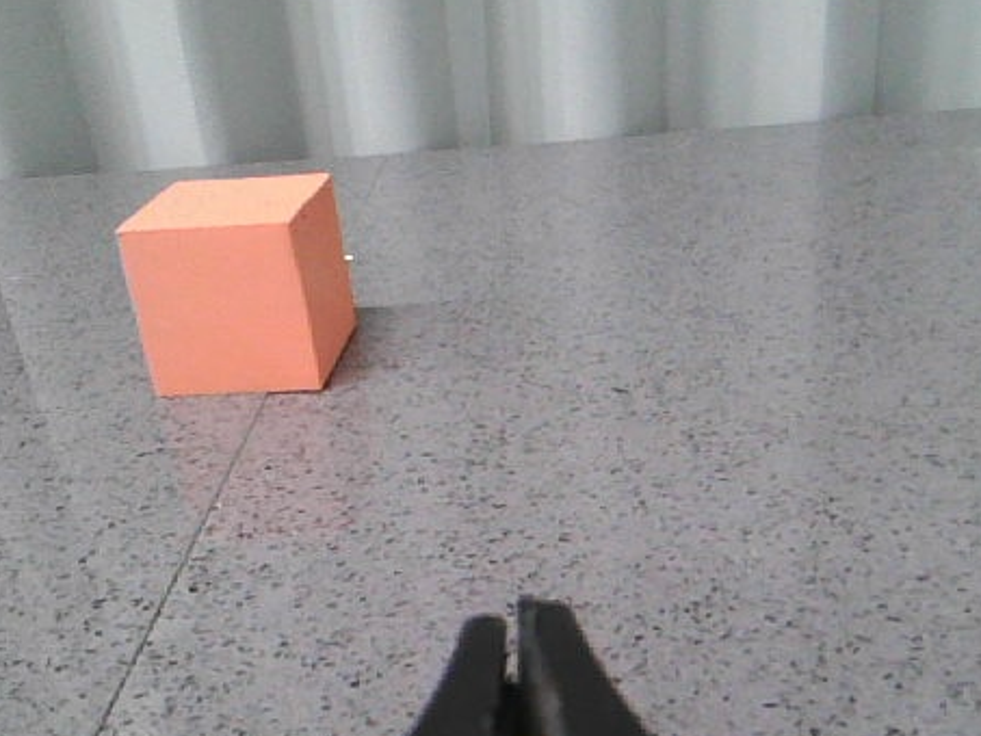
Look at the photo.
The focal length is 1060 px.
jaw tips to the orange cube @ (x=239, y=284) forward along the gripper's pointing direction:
255 millimeters
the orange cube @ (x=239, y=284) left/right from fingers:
left: 94 millimeters
